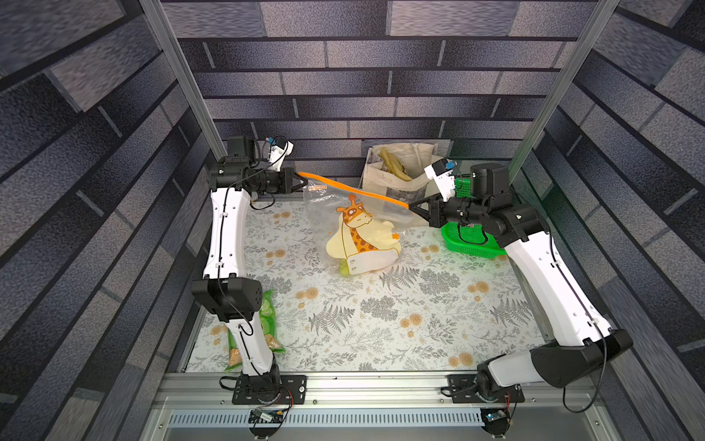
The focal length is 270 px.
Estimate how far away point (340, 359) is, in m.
0.810
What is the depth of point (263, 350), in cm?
63.7
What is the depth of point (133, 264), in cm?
66.1
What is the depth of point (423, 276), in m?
0.986
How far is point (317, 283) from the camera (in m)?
0.971
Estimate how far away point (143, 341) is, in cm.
69.3
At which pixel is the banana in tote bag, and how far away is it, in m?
(393, 165), 0.965 m
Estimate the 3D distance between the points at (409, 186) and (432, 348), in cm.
52.1
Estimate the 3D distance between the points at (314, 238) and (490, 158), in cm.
80.3
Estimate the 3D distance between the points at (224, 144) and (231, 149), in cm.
53.1
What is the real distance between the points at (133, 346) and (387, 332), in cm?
68.8
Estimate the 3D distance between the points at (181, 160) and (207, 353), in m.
0.609
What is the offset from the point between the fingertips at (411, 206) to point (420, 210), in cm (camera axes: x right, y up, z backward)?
2.3, -1.1, 1.1
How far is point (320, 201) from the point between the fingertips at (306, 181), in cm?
7.3
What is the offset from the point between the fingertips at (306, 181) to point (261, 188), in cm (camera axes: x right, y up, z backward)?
-8.9, -3.5, 11.9
